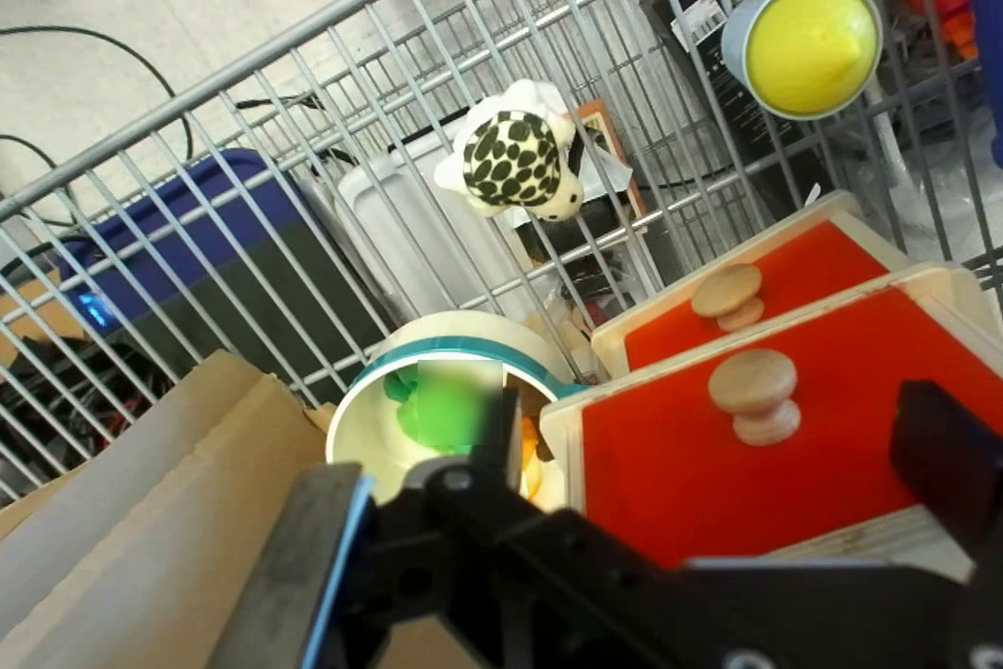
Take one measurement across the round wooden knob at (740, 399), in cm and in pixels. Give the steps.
True size ≈ 2.1 cm
Edges: (713, 402), (792, 394)
Size in pixels = √((792 − 713)² + (402 − 394)²) = 79 px
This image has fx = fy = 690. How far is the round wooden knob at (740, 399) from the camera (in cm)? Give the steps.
Depth = focal length × true size / size in pixels = 690 × 2.1 / 79 = 18.3 cm
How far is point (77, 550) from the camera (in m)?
0.283
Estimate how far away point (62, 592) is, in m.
0.273
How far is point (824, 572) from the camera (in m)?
0.095
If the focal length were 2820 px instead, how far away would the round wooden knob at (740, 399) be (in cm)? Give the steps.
Depth = focal length × true size / size in pixels = 2820 × 2.1 / 79 = 75.0 cm
